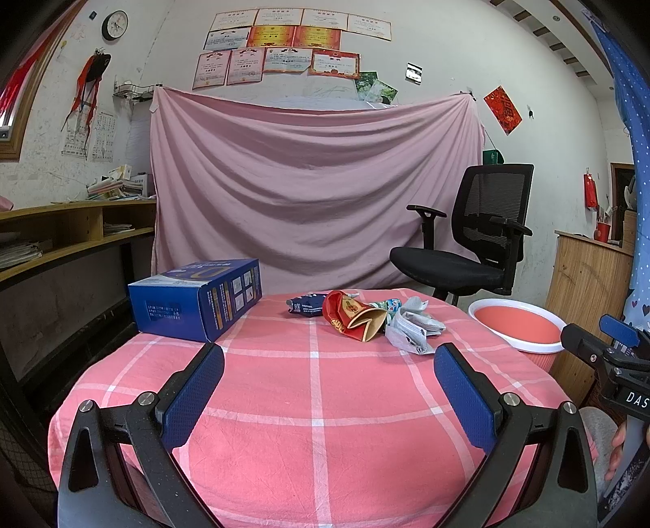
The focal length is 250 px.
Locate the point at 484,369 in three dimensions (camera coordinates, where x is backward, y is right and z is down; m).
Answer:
(-0.232, 0.183, 0.112)

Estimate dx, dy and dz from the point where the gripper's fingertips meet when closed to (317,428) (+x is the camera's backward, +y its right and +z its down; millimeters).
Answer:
(-40, -6, 88)

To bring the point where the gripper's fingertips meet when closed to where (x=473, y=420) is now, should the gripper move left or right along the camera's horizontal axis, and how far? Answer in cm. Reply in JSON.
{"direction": "right", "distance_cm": 5.1}

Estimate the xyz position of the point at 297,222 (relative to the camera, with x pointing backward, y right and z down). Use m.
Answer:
(-1.183, -0.137, -0.246)

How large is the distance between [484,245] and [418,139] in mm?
674

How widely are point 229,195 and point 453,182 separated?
1.19m

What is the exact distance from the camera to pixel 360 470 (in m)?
0.13

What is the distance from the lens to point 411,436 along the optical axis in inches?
6.19

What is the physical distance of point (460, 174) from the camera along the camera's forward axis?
1.20 meters

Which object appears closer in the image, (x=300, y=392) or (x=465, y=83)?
(x=300, y=392)

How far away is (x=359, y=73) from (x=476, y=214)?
99.6 cm

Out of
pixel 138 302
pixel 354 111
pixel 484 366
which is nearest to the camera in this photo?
pixel 484 366

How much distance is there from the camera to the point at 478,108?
1.17 m

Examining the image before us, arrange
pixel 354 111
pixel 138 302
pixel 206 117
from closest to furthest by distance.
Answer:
1. pixel 138 302
2. pixel 206 117
3. pixel 354 111

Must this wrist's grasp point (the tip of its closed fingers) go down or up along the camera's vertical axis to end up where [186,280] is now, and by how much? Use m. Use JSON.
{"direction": "up", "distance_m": 0.027}

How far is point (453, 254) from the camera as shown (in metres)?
1.09

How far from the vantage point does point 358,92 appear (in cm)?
109.3

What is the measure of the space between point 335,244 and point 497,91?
1.72 m

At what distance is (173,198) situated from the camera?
3.285ft

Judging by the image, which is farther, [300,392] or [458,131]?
[458,131]

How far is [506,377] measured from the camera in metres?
0.21

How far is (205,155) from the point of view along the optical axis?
3.311 feet

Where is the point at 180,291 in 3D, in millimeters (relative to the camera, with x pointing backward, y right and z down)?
(-261, -175, 21)

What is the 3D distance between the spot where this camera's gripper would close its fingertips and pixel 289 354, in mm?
160

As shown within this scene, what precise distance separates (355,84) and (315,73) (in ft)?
0.74

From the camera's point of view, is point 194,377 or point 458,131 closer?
point 194,377

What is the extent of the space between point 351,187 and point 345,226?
19.9cm
